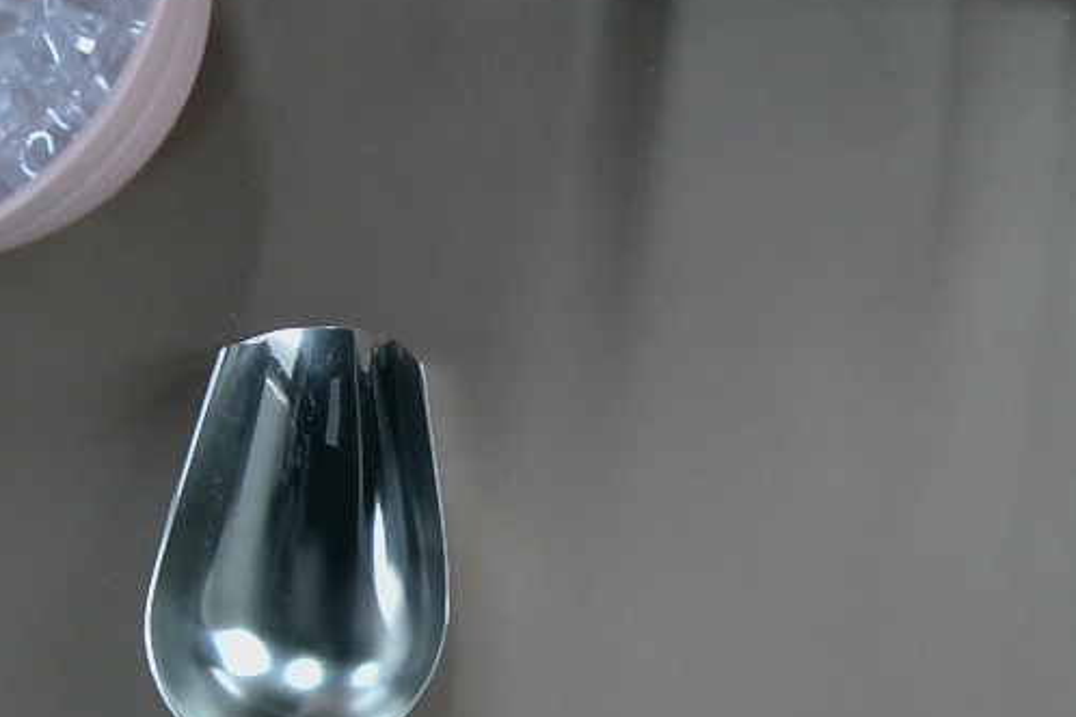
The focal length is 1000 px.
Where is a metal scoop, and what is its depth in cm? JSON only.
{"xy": [305, 549], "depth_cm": 32.6}
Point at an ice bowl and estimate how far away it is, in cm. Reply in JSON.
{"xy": [59, 98], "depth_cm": 28.5}
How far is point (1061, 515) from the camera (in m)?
0.356
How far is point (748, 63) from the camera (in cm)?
34.6
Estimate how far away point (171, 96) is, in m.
0.289
